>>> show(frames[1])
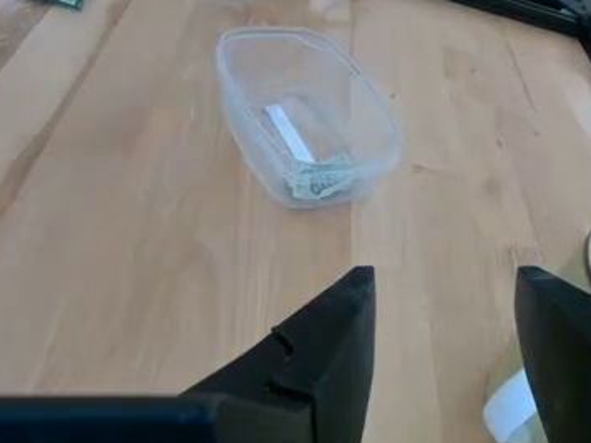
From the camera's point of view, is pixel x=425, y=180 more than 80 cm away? No
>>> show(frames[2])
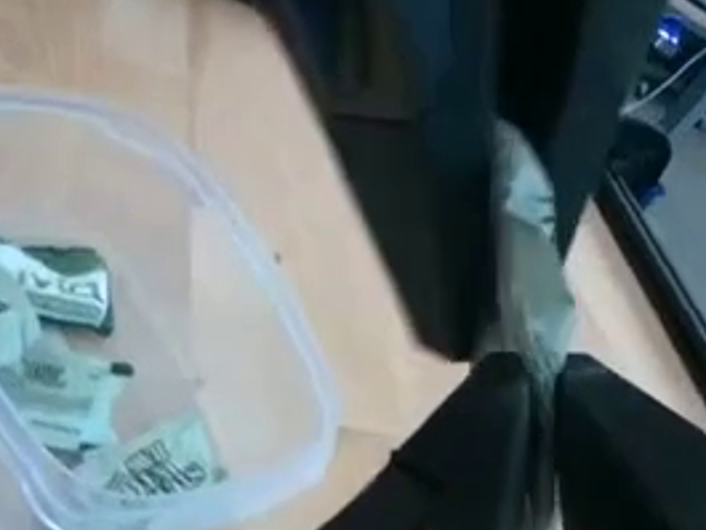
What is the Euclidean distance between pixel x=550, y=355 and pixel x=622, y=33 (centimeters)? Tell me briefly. 4.3 cm or so.
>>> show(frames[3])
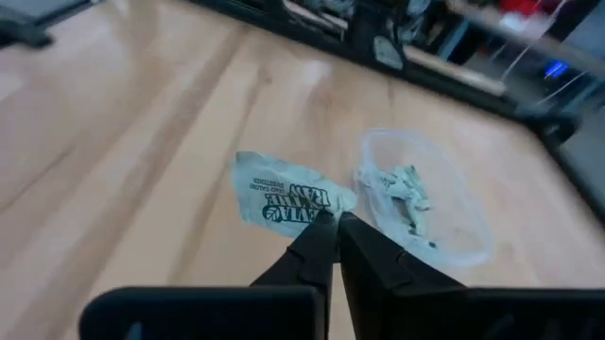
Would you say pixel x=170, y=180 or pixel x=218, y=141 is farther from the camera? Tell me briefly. The farther one is pixel x=218, y=141.
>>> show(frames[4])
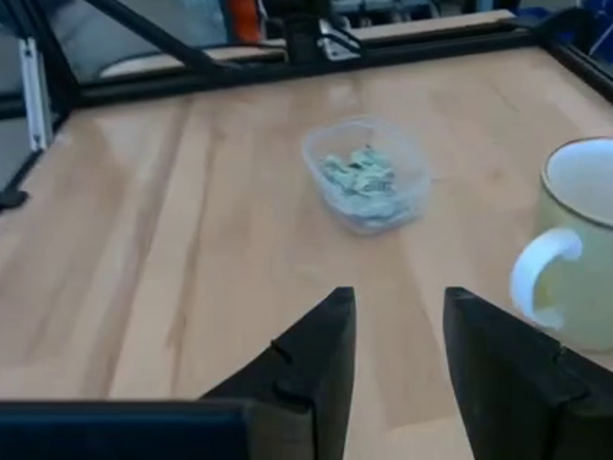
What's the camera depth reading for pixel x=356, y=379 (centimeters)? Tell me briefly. Roughly 31.6 cm.
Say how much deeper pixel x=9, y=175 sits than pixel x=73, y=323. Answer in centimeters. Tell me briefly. Pixel x=9, y=175 is farther by 20.5 cm.
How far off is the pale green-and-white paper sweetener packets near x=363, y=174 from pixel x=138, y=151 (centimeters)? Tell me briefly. approx 30.0 cm
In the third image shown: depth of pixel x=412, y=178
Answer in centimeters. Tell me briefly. 32.7 cm from the camera.
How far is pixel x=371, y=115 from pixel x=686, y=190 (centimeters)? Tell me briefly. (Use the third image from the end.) About 394.9 cm apart.
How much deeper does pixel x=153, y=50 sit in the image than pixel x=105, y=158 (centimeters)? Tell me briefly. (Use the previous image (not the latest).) About 12.0 cm further away.
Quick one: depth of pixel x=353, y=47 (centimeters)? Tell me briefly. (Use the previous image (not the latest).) It's about 51.0 cm away.
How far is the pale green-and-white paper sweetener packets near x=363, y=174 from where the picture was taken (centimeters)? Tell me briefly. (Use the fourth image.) Approximately 48.1 cm.
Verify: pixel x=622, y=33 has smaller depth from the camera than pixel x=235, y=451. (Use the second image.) Yes
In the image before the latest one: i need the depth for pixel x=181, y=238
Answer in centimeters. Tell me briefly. Roughly 21.3 cm from the viewpoint.
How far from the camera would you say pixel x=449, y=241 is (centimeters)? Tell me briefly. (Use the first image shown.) Estimated at 35.2 cm.
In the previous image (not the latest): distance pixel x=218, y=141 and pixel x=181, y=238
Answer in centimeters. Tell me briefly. About 10.9 cm apart.
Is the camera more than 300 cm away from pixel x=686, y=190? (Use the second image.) Yes
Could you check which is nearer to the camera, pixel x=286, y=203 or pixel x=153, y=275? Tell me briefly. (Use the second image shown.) The nearer one is pixel x=153, y=275.
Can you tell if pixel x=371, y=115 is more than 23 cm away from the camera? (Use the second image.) No
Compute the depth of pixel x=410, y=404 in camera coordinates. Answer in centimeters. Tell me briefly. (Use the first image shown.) Looks like 27.3 cm.
